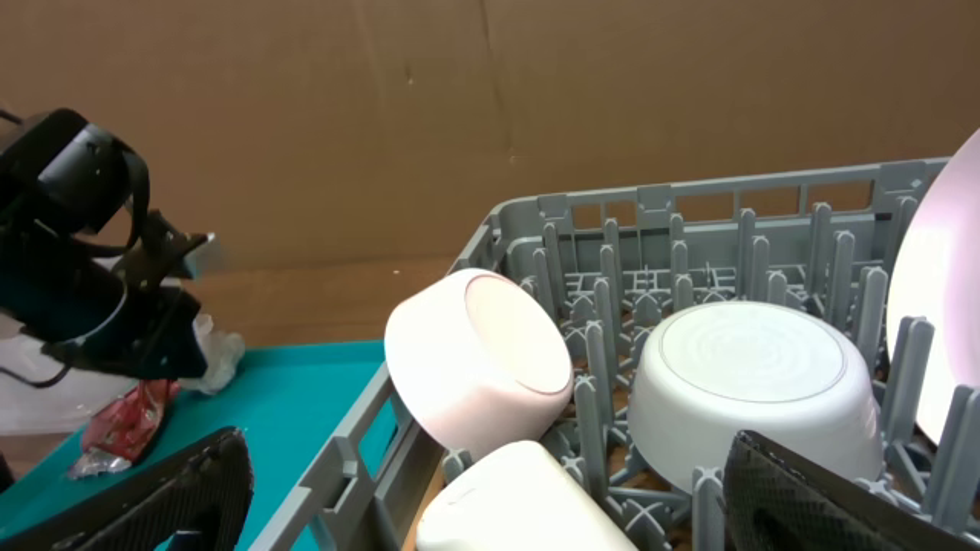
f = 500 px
The bowl located at (751, 368) is located 179 mm from the end effector's fingertips.
